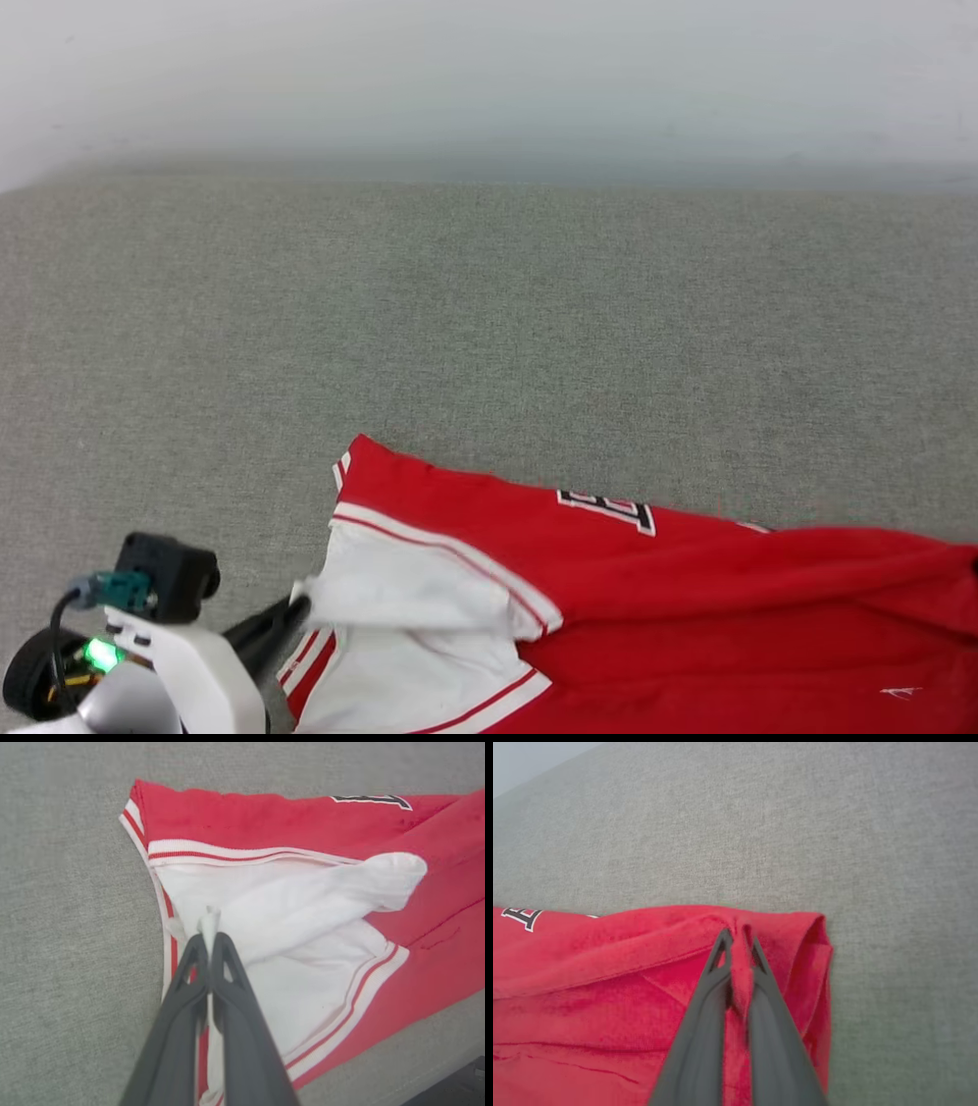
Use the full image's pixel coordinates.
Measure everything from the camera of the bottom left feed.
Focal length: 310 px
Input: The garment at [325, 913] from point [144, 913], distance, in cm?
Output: Roughly 10.9 cm
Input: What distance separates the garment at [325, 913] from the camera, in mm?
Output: Roughly 185 mm
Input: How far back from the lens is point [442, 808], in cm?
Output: Roughly 25.8 cm
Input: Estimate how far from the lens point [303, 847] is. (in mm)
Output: Roughly 213 mm
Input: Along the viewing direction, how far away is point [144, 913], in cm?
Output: Roughly 18.7 cm
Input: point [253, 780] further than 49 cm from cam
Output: No
